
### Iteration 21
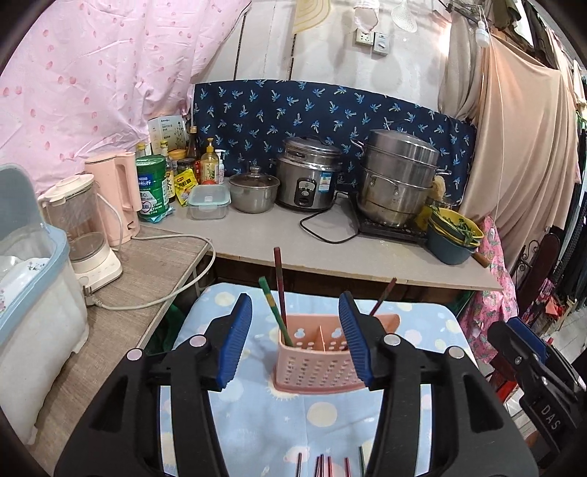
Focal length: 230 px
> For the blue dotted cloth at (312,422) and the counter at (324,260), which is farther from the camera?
The counter
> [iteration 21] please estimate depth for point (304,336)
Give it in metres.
0.326 m
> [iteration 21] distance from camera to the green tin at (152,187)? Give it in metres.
0.597 m

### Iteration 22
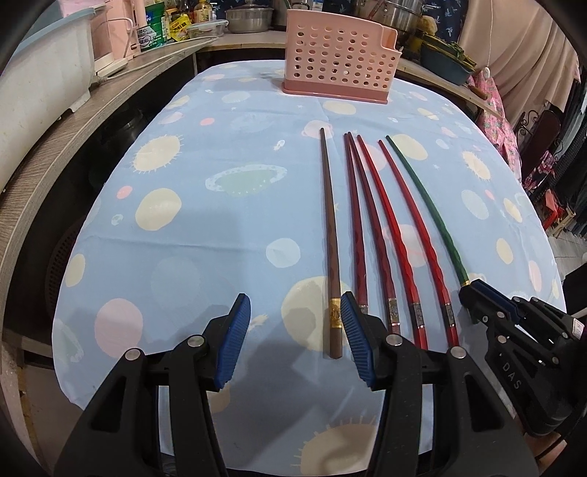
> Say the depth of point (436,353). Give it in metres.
0.065 m
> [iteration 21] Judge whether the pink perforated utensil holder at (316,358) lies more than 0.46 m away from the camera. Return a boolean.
False
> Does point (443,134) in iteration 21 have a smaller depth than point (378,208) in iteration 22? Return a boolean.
False
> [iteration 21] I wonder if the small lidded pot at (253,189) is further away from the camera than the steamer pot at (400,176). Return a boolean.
True
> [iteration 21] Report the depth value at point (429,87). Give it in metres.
0.845 m
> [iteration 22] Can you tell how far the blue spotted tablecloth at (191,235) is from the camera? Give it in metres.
0.164 m
